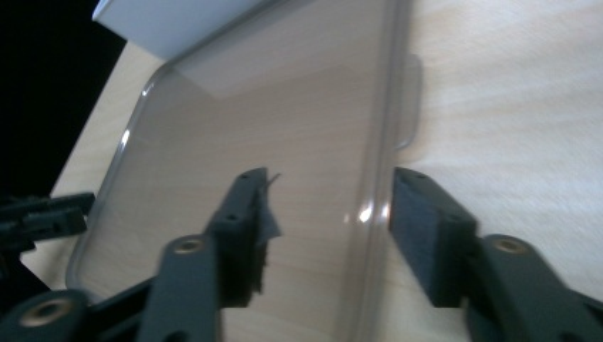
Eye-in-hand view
camera to pixel <74, 261> distance pls
Roughly 32.3cm.

Is pixel <458, 22> more in the foreground than pixel <276, 133>?
Yep

Where along the depth axis is pixel <532, 208>, counting from the camera?
The depth is 9.2cm.

I'd like to know the distance between pixel <532, 208> and pixel <458, 22>.
approx 8.3cm

Given pixel <472, 210> and pixel <305, 127>, return the one closer to the camera.
Pixel <472, 210> is closer.

distance camera pixel <302, 213>
Close to 14.8cm.

